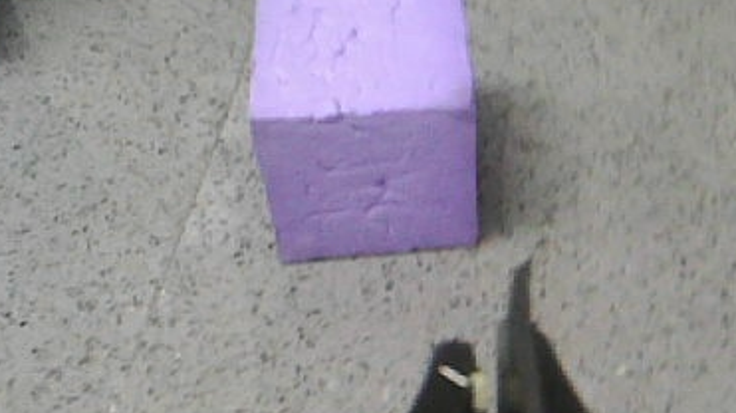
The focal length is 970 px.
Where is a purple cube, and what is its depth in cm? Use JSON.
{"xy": [360, 100], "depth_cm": 25.2}
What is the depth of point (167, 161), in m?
0.318
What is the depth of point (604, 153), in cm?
31.8
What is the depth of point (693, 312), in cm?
27.5
